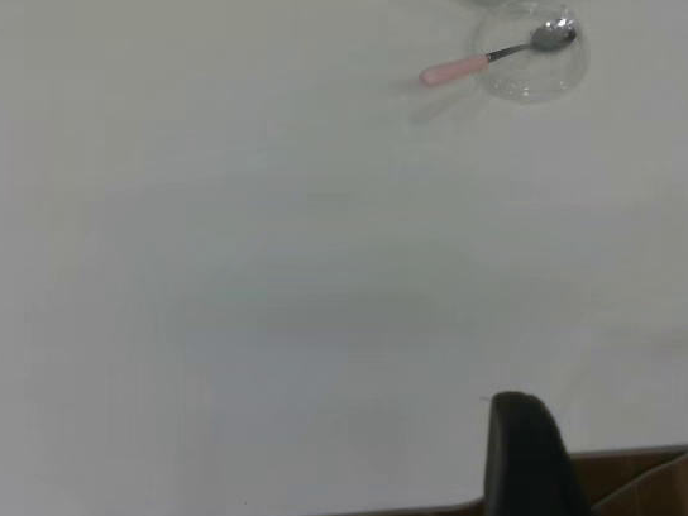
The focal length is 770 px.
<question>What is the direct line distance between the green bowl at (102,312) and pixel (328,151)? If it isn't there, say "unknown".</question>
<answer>unknown</answer>
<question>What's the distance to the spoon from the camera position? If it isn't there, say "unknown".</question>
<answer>57.2 cm</answer>
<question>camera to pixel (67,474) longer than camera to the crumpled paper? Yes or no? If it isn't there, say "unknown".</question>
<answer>unknown</answer>
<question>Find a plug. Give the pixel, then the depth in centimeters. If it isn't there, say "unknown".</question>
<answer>unknown</answer>
